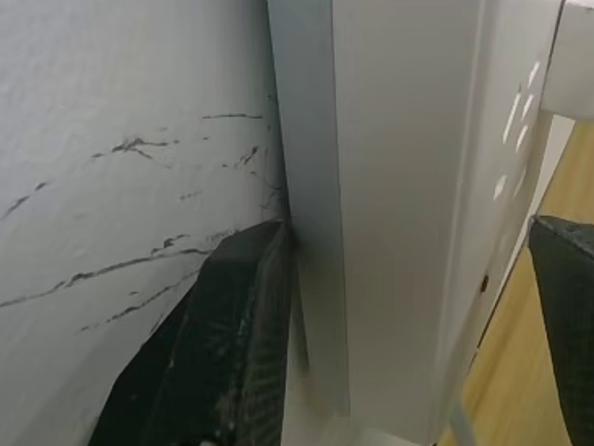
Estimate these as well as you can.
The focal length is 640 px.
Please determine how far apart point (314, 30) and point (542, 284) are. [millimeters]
44mm

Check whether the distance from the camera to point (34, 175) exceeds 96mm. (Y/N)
N

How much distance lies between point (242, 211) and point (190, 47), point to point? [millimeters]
25mm

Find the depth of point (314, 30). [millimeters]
74mm

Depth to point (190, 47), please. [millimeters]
77mm

